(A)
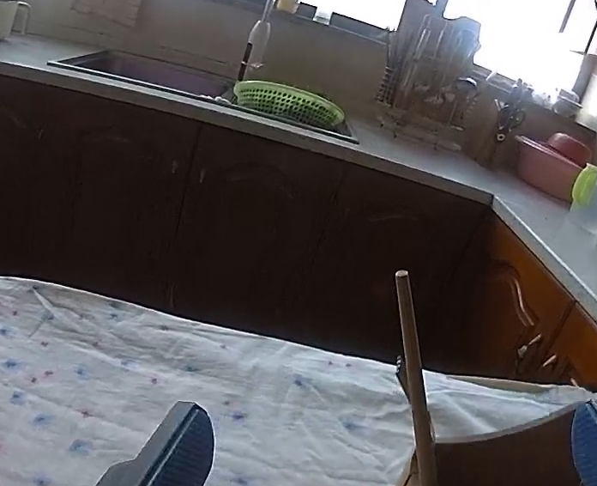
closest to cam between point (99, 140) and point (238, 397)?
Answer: Point (238, 397).
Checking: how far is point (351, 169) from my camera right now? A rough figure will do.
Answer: 1.18 m.
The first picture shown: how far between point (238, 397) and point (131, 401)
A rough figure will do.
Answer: 0.08 m.
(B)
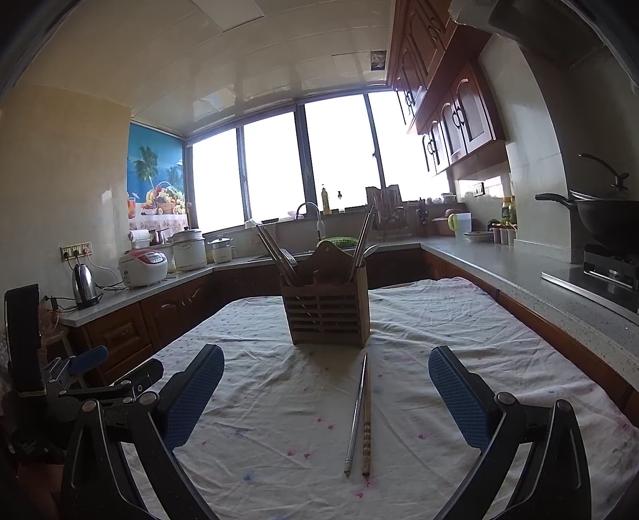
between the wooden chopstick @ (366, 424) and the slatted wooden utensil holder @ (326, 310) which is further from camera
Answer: The slatted wooden utensil holder.
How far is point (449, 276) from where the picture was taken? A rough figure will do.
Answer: 0.85 m.
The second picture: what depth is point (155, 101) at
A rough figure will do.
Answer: 1.29 m.
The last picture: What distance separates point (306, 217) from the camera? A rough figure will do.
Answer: 1.96 m.
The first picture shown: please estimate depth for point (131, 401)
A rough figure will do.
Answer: 0.35 m.
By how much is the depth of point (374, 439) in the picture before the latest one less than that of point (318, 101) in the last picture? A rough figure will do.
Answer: 1.56 m.
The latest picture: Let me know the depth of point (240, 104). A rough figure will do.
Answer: 1.83 m.
